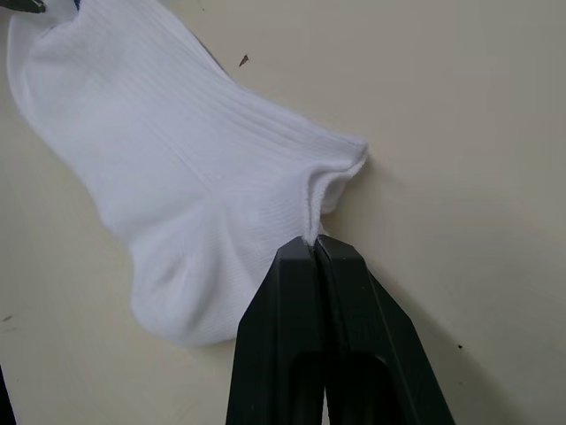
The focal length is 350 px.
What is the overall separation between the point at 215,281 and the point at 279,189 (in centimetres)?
3.7

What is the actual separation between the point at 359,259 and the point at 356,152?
54mm

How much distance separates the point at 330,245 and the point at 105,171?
0.398 feet

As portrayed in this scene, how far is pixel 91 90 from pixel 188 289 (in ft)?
0.415

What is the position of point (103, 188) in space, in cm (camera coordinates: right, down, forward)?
(-8.1, -1.0, 15.5)

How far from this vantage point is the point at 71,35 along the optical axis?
0.180 m

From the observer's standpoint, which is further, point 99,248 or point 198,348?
point 99,248

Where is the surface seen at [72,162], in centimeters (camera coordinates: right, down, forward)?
(-10.2, -2.4, 16.7)

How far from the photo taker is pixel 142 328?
13.2cm

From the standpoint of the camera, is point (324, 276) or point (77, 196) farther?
point (77, 196)

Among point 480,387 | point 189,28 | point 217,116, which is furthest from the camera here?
point 189,28

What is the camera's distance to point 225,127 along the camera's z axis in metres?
0.143

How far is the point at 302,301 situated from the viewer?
65 mm

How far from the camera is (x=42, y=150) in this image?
17.9 centimetres

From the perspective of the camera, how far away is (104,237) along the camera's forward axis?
0.151 meters

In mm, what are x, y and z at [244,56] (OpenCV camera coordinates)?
(-19, -74, 165)

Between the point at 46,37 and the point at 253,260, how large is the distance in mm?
178

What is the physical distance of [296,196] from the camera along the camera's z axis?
0.355 ft

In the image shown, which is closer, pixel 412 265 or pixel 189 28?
pixel 412 265

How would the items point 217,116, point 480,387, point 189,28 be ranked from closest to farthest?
point 480,387 < point 217,116 < point 189,28

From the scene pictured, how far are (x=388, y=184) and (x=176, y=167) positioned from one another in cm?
8.5

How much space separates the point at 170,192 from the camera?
5.51 inches

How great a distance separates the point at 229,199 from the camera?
0.416ft
